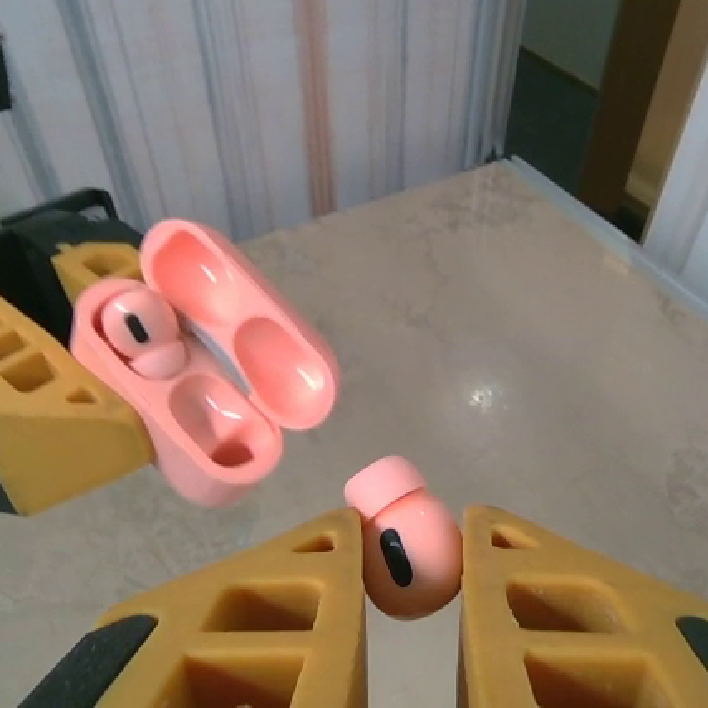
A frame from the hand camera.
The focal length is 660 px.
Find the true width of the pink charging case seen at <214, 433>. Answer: Around 5.2 cm across.
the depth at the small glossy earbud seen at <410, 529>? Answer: 8.6 cm.
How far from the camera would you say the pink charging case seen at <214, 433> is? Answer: I'd estimate 14.7 cm.
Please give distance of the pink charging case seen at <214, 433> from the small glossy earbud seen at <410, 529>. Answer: Looks like 7.5 cm.
